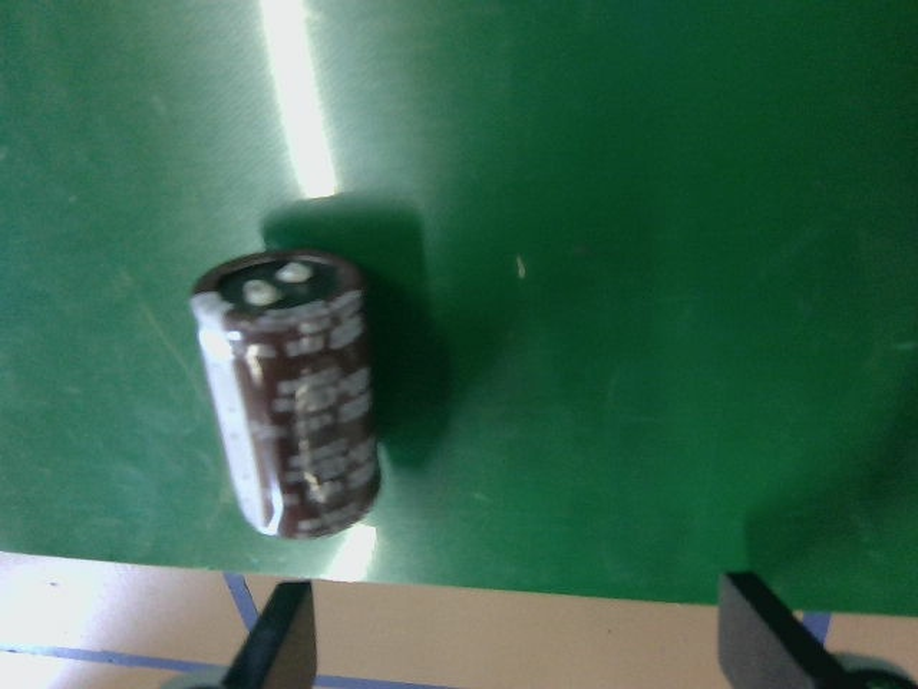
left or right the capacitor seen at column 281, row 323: Left
